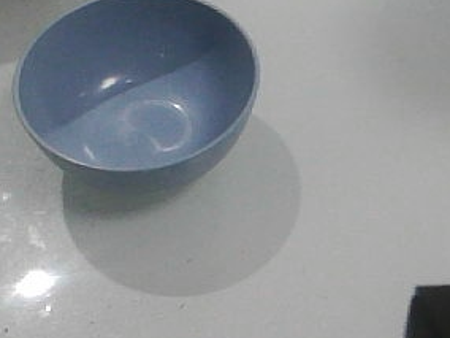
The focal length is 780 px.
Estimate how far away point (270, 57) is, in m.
0.505
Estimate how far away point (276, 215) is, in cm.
43.0
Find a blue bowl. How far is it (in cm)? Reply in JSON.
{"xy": [135, 89], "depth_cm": 48.1}
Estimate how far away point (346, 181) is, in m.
0.440
